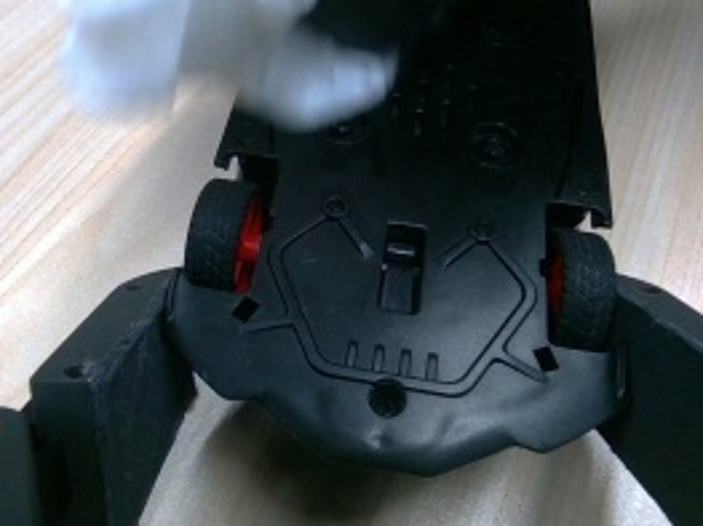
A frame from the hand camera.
estimated depth of point x=92, y=500 = 6.5 cm
viewer distance to point x=455, y=236 = 8.2 cm
point x=538, y=193 depth from viewpoint = 8.5 cm
point x=557, y=137 depth from viewpoint = 8.9 cm
point x=172, y=428 depth estimate = 8.5 cm
measured distance point x=557, y=137 to point x=455, y=236 = 2.4 cm
estimated 3D distance, point x=175, y=54 to point x=172, y=428 = 5.3 cm
point x=92, y=500 to point x=538, y=193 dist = 7.1 cm
